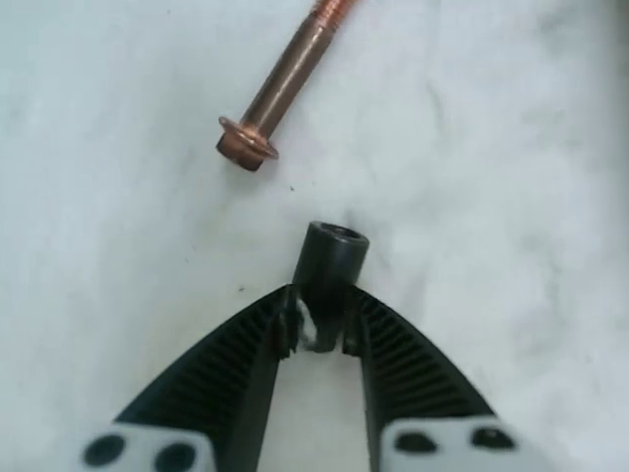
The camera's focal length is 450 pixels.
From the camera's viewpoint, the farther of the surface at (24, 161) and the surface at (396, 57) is the surface at (24, 161).
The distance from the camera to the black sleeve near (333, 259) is 0.115 m.
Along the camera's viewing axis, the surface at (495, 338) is 0.115 m out.
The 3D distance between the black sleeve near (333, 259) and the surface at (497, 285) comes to 0.043 m.
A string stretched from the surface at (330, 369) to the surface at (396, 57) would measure 0.089 m.
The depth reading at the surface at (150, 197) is 0.147 m.
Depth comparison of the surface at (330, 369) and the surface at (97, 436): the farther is the surface at (330, 369).
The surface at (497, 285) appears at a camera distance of 0.115 m.
